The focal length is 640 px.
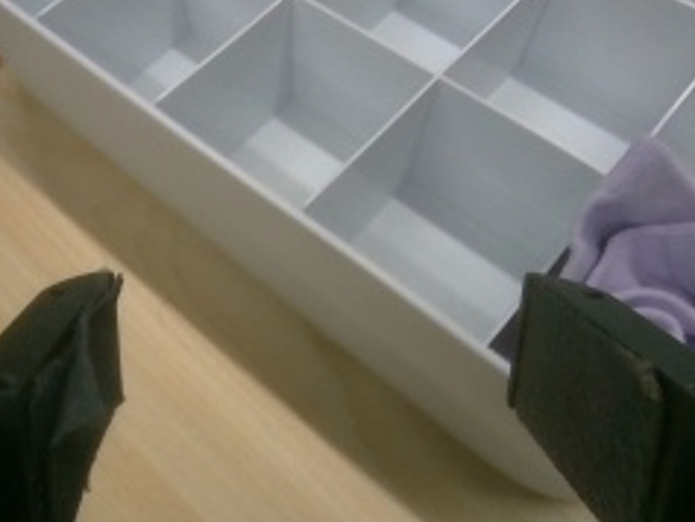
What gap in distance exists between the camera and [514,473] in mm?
196

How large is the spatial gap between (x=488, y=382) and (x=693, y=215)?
0.074 m

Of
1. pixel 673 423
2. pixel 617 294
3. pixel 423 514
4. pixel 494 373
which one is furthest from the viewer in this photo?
pixel 423 514

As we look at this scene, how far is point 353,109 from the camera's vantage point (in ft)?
0.814

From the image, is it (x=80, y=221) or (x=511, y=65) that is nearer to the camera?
(x=80, y=221)

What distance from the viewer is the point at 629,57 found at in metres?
0.253

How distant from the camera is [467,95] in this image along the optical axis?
0.206 meters

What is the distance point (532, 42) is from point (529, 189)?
8.7cm

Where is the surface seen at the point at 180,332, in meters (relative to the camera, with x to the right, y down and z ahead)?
(-0.059, 0.025, 0.219)

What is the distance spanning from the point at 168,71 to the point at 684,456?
0.255m

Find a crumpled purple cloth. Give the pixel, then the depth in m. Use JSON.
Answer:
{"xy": [693, 277], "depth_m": 0.179}

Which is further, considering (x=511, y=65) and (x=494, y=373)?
(x=511, y=65)

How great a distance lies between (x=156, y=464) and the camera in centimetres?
19.7

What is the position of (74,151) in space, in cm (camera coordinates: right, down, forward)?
(-11.3, -4.6, 25.3)

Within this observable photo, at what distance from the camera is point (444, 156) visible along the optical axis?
9.21 inches

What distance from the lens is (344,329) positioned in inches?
7.89

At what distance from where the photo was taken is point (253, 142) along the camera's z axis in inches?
10.15

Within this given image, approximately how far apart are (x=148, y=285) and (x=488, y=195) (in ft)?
0.413
